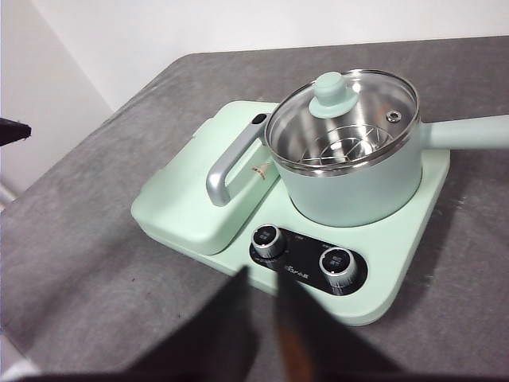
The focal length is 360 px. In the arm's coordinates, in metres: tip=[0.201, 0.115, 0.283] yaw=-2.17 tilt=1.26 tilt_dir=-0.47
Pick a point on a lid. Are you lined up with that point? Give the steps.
Lid: at (343, 119)
Going straight down, the gripper lands: below the image
Offset right in the image ≈ 0.048 m
Offset up in the image ≈ 0.241 m
Image right, in the arm's axes = (cos(yaw), sin(yaw)) = (cos(-2.17), sin(-2.17)) = (-0.564, -0.826)
Image up, in the arm's axes = (-sin(yaw), cos(yaw)) = (0.826, -0.564)
Move = offset right * image right + offset up * image up = 0.048 * (-0.564, -0.826) + 0.241 * (0.826, -0.564) = (0.172, -0.176) m
New position = tip + move = (0.201, 0.115) + (0.172, -0.176) = (0.373, -0.061) m
Distance to move = sqrt(0.172^2 + (-0.176)^2) = 0.246 m
Lined up (within 0.02 m)? 0.246 >= 0.02, so no
